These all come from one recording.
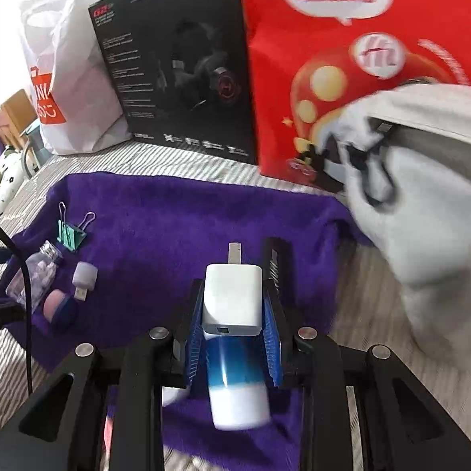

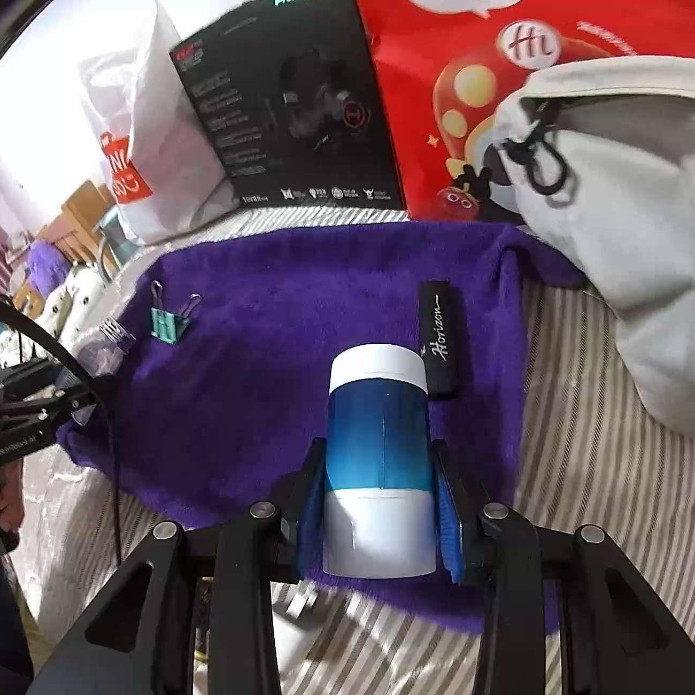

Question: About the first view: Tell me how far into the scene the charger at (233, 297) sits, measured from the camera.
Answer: 101 millimetres

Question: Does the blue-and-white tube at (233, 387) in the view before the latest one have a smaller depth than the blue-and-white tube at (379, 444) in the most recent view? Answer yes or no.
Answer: no

